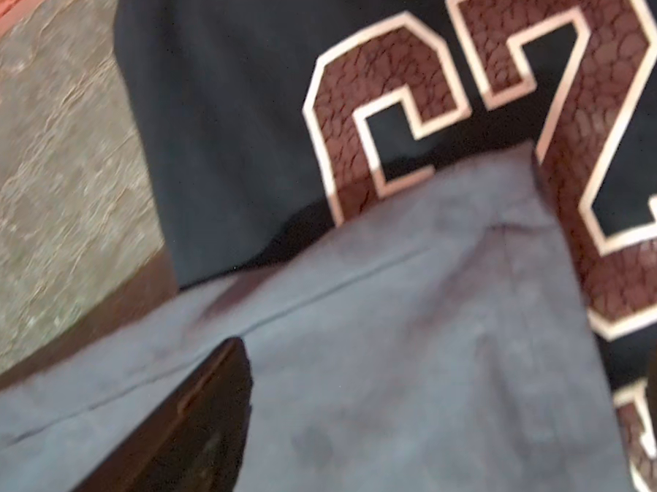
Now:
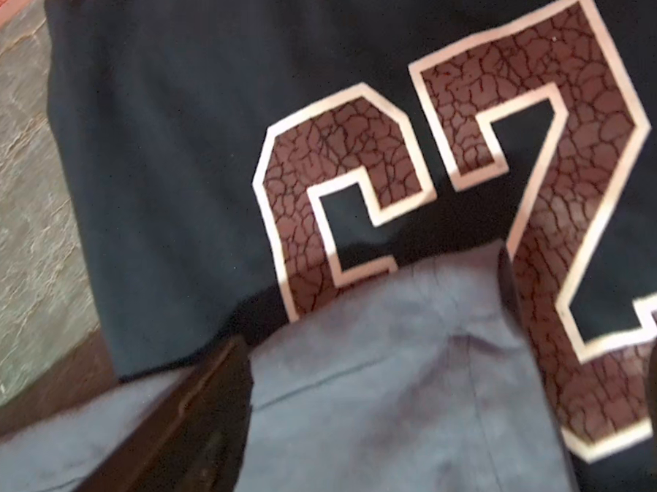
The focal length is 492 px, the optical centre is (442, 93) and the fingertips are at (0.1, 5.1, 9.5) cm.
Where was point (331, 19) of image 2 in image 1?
out of view
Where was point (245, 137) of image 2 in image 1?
[296, 68]
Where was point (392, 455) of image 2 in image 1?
[435, 331]
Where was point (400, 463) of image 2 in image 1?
[443, 337]
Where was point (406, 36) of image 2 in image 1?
out of view
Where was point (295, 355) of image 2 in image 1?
[348, 247]
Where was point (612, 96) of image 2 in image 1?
[629, 18]
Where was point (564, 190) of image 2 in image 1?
[586, 102]
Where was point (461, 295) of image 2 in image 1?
[498, 186]
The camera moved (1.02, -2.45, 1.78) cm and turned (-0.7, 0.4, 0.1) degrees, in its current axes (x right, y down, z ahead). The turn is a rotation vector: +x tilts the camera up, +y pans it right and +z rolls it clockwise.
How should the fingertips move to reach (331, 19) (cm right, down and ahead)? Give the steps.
In image 1: out of view, so can't triangulate
Estimated depth: about 15.2 cm
Right of the camera: about -3.4 cm
Down from the camera: about -2.1 cm
From the fingertips = (right, down, depth) - fingertips = (-3.4, -2.1, 15.2) - (0.1, 5.1, 9.5) = (-3.5, -7.2, 5.7) cm
Would the fingertips close on that exact spot? no
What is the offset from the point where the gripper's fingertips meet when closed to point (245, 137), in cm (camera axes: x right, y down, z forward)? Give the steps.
In image 1: (296, 68)
Lens distortion: small
Corrected for the turn = (296, 68) rotated by (0.7, -0.4, -0.1) degrees = (292, 62)
Disparity in y = 62 - 137 = -75 px
Pixels from centre = 62 - 93 = -31 px
Depth = (focal length * move down - pixels from centre * move ahead) / disparity = (492 * (-2.45) - (-31) * 1.78) / (-75) = (-1205.4 - (-55.18)) / (-75) = -1150.22 / (-75) = 15.3 cm
Right of the camera = (x - centre x) * depth / focal length = (245 - 442) * 15.3 / 492 = -6.1 cm
Down from the camera = (y - centre y) * depth / focal length = (137 - 93) * 15.3 / 492 = 1.4 cm
From the fingertips = (right, down, depth) - fingertips = (-6.1, 1.4, 15.3) - (0.1, 5.1, 9.5) = (-6.2, -3.7, 5.8) cm
Would the fingertips close on that exact spot? no
